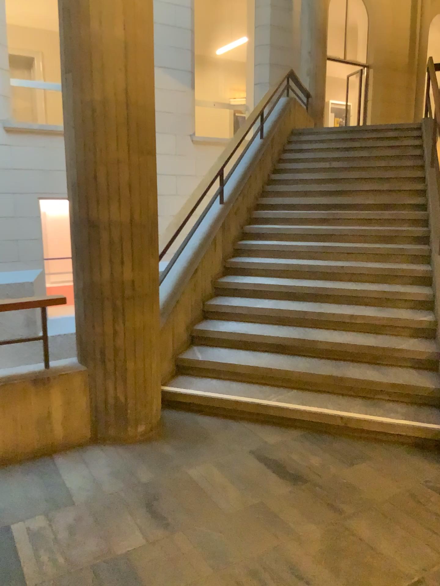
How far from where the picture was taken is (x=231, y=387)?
12.0 ft

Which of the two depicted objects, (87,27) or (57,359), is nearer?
(87,27)

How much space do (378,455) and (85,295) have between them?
2022 millimetres

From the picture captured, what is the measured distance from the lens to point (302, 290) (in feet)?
14.6

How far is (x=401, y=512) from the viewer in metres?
2.40

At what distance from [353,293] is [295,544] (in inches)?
101

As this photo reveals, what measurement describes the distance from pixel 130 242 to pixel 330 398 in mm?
1753

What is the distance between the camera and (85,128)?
9.14ft

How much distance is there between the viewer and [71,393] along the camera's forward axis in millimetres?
3045

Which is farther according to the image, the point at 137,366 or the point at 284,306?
the point at 284,306

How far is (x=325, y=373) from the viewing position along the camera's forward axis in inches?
144

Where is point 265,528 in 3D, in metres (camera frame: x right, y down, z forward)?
(0.22, 1.13, 2.28)

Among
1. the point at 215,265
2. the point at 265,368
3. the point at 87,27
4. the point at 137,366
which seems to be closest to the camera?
the point at 87,27

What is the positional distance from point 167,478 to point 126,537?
506mm

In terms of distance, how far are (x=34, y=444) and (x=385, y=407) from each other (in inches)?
88.7

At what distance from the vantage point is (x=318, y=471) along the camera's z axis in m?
2.76

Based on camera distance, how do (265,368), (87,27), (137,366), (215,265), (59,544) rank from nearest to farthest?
(59,544), (87,27), (137,366), (265,368), (215,265)

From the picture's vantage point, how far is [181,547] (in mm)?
2162

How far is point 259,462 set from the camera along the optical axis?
2871 mm

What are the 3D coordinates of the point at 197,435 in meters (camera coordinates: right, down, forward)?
(-0.14, 0.97, 3.22)

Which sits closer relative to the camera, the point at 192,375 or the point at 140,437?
the point at 140,437

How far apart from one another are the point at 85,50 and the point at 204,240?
6.91 ft

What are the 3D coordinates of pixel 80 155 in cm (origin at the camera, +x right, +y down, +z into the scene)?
(-80, -75, 282)
